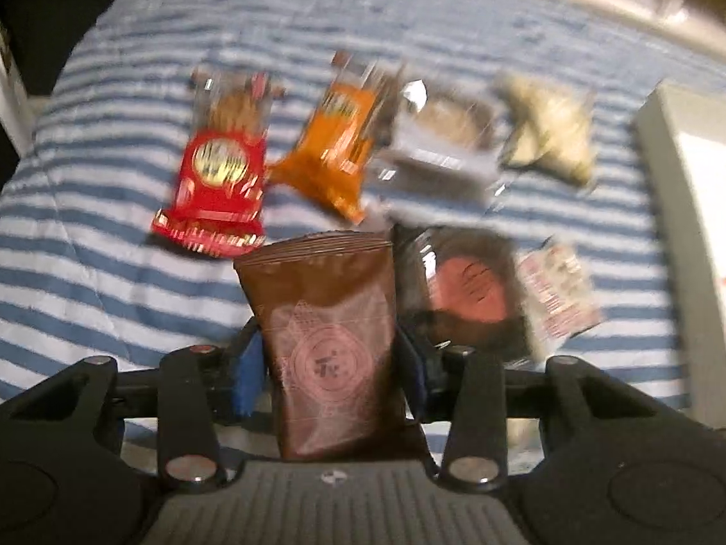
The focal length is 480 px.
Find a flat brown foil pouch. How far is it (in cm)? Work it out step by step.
Location: (328, 327)
Edges: (308, 235), (360, 445)
Size in pixels = √((360 - 308)² + (445 - 235)²) = 216 px
True size ≈ 6.2 cm
Distance from the camera = focal length × true size / size in pixels = 480 × 6.2 / 216 = 13.8 cm
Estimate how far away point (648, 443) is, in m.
0.057
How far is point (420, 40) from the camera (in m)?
0.377
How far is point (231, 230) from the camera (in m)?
0.252
